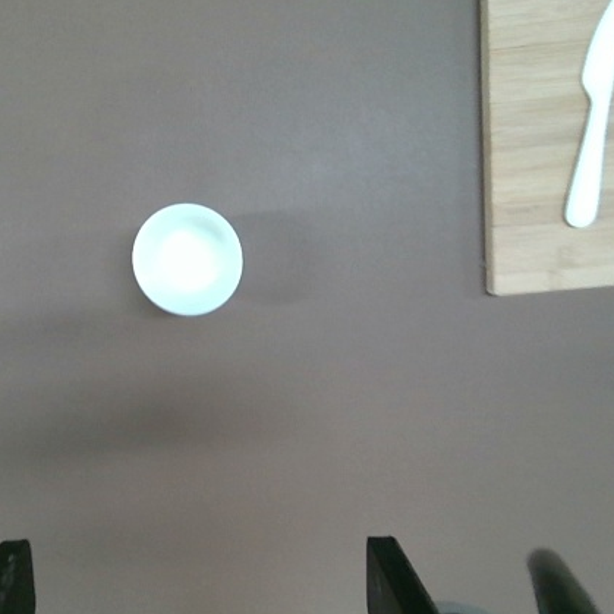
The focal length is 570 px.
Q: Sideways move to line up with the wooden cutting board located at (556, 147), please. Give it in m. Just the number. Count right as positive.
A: 0.260
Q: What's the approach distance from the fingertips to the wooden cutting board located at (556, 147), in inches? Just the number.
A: 11.4
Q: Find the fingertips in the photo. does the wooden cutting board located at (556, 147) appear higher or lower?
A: higher
